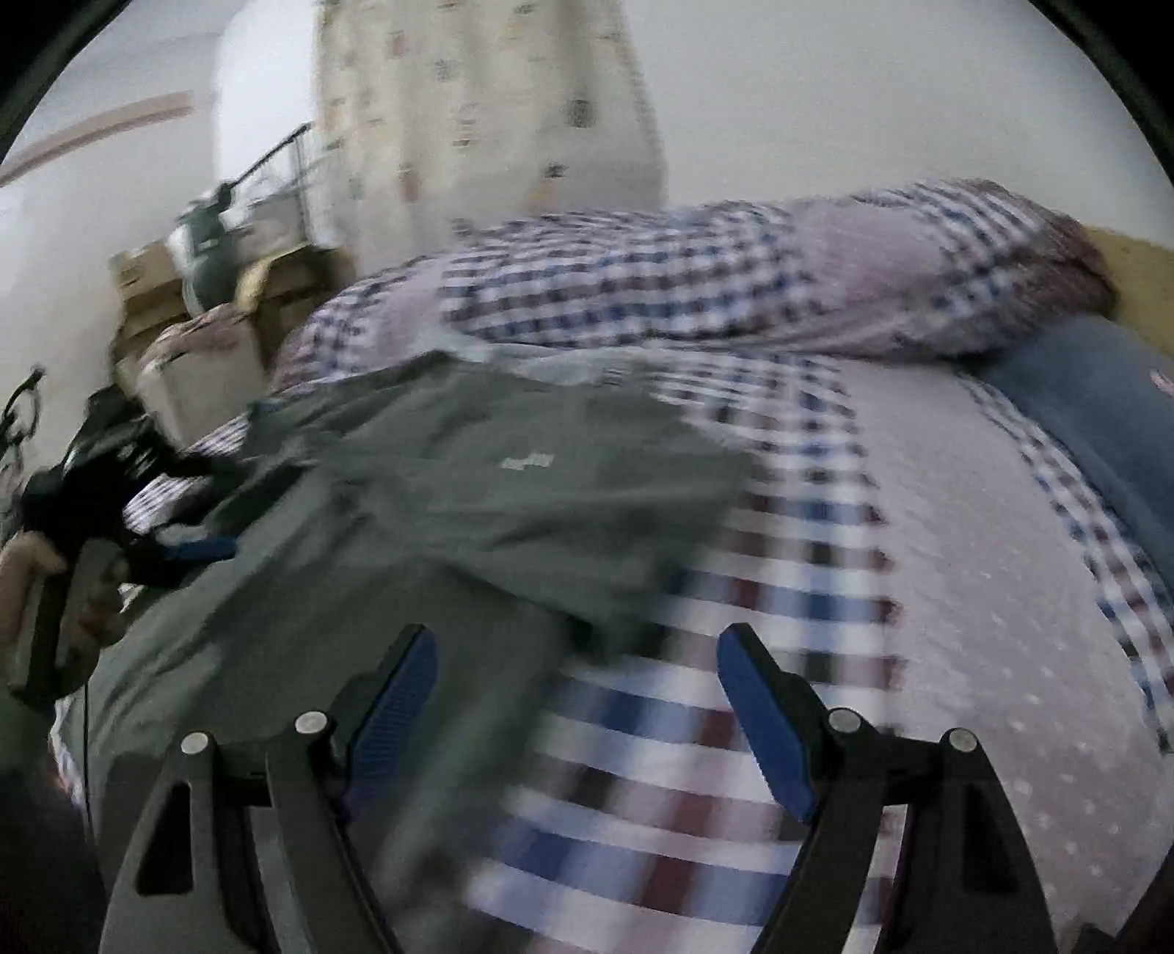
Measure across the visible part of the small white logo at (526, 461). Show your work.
Actual span ≈ 4.4 cm
Endpoints: (500, 464), (554, 458)
Apparent span = √((554 − 500)² + (464 − 458)²) = 54 px
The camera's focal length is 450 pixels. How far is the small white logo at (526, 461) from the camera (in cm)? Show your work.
Depth = focal length × actual span ÷ apparent span = 450 × 4.4 ÷ 54 = 36.7 cm
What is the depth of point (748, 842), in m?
0.14
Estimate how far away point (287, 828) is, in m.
0.04
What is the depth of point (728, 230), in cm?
64.3
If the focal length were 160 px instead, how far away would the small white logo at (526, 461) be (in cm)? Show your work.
Depth = focal length × actual span ÷ apparent span = 160 × 4.4 ÷ 54 = 13.0 cm
